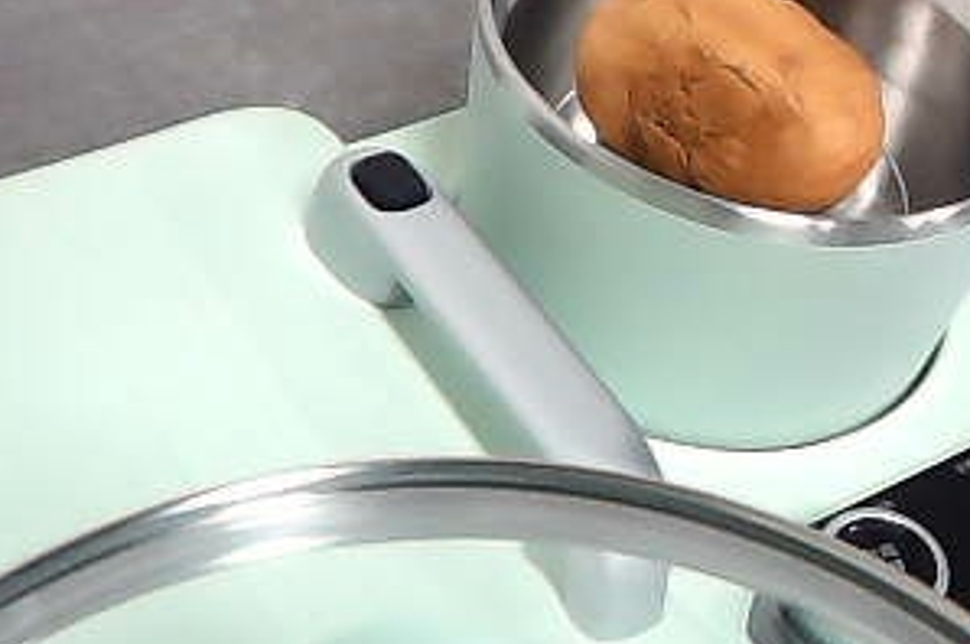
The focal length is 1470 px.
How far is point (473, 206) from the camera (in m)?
0.419
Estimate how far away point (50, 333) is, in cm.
37.8
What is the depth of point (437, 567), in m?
0.341
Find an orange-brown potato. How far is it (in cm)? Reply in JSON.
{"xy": [730, 86], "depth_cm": 38.1}
